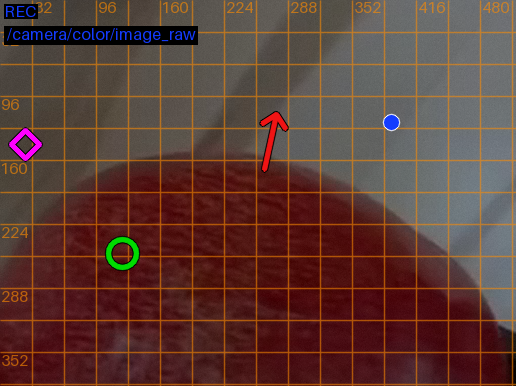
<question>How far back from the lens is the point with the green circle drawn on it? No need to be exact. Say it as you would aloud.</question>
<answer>Seven centimetres.</answer>
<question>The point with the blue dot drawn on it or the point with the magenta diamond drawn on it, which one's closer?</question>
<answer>The point with the magenta diamond drawn on it.</answer>
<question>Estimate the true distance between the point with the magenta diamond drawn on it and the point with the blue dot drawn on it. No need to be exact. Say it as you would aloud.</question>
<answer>Ten centimetres.</answer>
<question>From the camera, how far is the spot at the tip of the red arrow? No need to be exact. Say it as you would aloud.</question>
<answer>Seventeen centimetres.</answer>
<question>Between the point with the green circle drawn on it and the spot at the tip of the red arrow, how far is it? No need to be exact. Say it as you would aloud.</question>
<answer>Eleven centimetres.</answer>
